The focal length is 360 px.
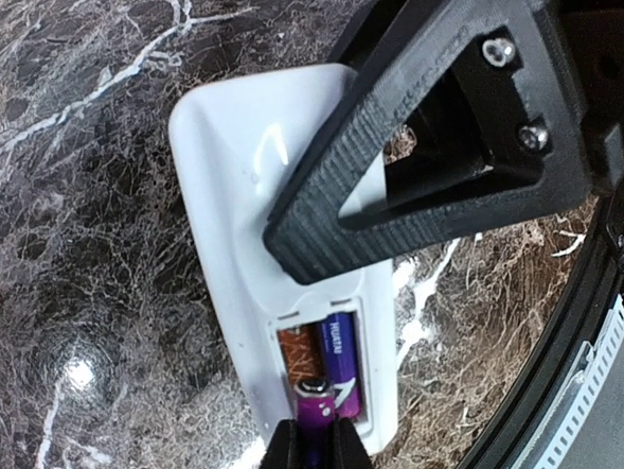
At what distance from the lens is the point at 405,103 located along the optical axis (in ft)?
0.214

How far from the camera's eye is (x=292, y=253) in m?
0.075

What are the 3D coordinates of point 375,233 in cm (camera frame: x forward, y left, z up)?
(7.6, -1.3, 0.0)

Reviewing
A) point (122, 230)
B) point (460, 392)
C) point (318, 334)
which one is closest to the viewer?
point (318, 334)

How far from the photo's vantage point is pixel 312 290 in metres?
0.086

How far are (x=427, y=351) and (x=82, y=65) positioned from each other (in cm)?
27.2

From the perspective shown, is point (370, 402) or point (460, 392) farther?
point (460, 392)

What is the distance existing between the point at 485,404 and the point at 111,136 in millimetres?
292

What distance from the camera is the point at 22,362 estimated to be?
0.146 metres

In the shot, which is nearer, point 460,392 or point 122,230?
point 122,230

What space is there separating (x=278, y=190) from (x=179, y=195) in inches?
4.78

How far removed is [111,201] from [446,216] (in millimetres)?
164

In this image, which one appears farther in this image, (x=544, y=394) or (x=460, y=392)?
(x=544, y=394)

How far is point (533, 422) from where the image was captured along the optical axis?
229 millimetres

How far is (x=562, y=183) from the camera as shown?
0.073 metres

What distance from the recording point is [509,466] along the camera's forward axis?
220mm

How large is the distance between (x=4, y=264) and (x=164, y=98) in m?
0.130

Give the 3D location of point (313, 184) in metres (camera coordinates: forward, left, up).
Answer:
(0.070, 0.000, 0.010)

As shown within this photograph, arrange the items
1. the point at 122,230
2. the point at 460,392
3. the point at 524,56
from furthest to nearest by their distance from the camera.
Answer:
1. the point at 460,392
2. the point at 122,230
3. the point at 524,56

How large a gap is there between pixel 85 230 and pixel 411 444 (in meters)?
0.230

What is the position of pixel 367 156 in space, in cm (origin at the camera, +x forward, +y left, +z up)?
(6.9, -1.1, 1.5)

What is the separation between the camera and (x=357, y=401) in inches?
4.19

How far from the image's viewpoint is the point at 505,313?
0.748ft
